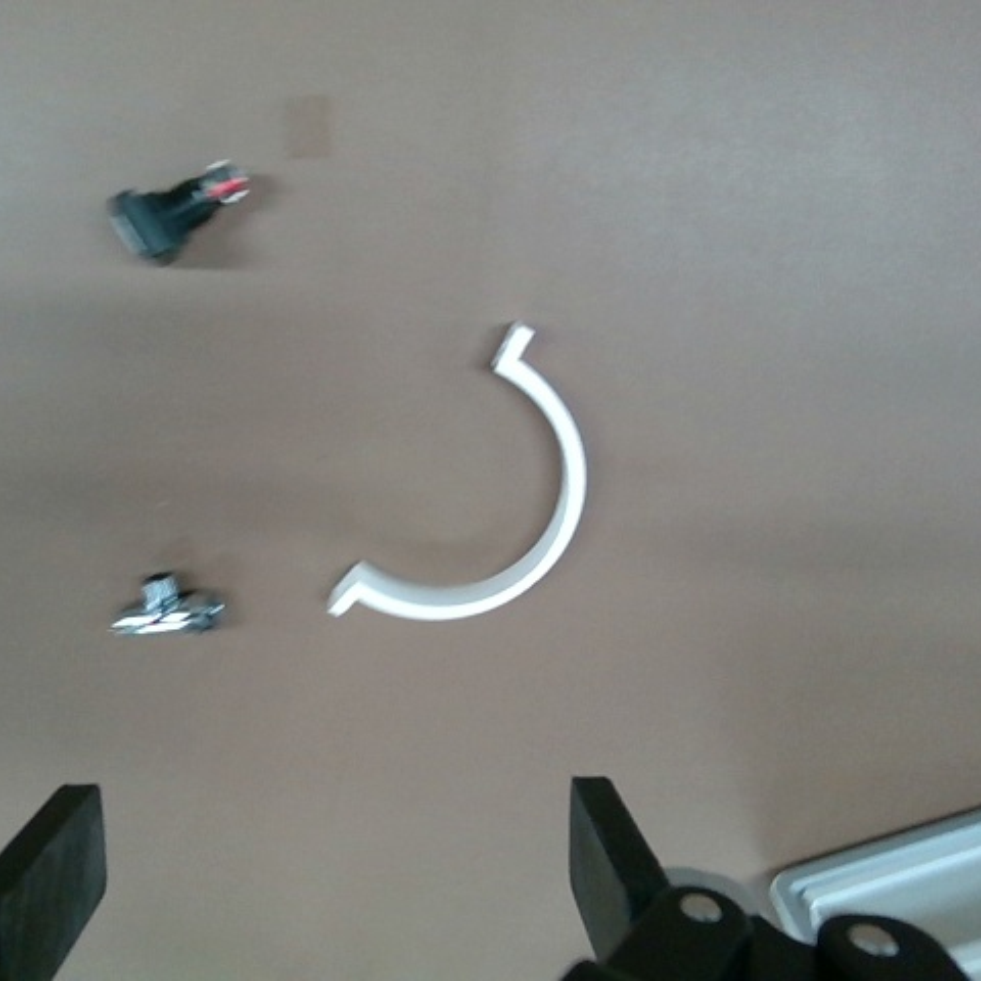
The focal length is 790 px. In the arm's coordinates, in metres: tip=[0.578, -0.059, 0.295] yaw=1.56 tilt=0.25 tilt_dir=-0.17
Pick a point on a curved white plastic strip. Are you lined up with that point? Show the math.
Curved white plastic strip: pixel (368, 587)
Going straight down, the gripper lands at: (391, 431)
Offset right in the image: about -0.014 m
Offset up in the image: about -0.087 m
Image right, in the arm's axes = (cos(yaw), sin(yaw)) = (cos(1.56), sin(1.56)) = (0.011, 1.000)
Image up, in the arm's axes = (-sin(yaw), cos(yaw)) = (-1.000, 0.011)
Move = offset right * image right + offset up * image up = -0.014 * (0.011, 1.000) + (-0.087) * (-1.000, 0.011) = (0.087, -0.015) m
Goal = tip + move = (0.578, -0.059) + (0.087, -0.015) = (0.665, -0.074) m
Length of the move = sqrt(0.087^2 + (-0.015)^2) = 0.088 m
Lined up (within 0.02 m)? 0.088 >= 0.02, so no
